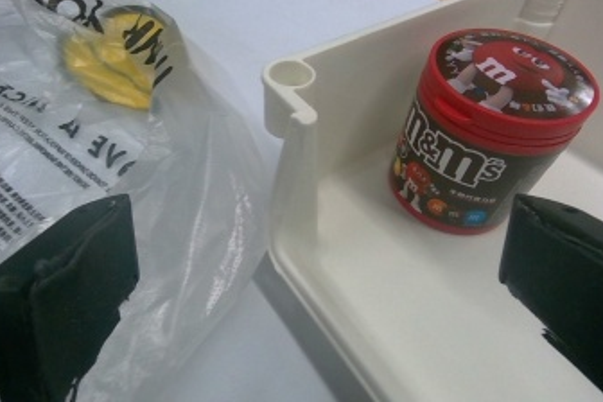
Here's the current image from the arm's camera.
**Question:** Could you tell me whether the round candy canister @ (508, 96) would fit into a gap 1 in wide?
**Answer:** Nope.

